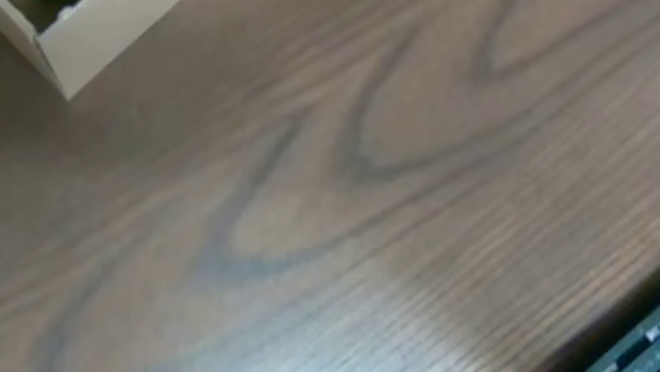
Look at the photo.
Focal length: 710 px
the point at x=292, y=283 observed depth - 38.8 cm.
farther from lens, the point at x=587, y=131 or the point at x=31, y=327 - The point at x=587, y=131.
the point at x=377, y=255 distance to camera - 40.0 cm.
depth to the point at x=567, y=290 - 42.0 cm.
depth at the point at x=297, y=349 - 38.3 cm.
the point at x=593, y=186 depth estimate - 43.3 cm.
